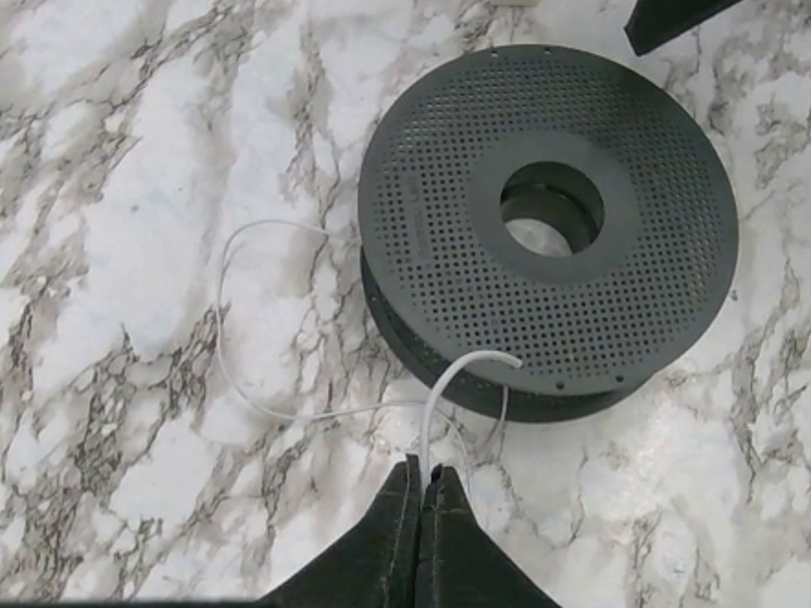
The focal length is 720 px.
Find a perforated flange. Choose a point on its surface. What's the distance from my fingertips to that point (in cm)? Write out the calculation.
Where the fingertips would meet: at (427, 483), depth ≈ 14.9 cm
Perforated flange: at (556, 136), depth ≈ 37.9 cm
Forward = object depth - fingertip depth = 37.9 - 14.9 = 23.0 cm
Right of the fingertips ≈ 5.9 cm
Down from the fingertips ≈ -15.4 cm
Straight-line distance = sqrt(forward^2 + right^2 + down^2) = sqrt(23.0^2 + 5.9^2 + (-15.4)^2) = 28.3 cm
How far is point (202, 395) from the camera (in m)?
0.39
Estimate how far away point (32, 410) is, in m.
0.38
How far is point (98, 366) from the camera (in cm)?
38.8
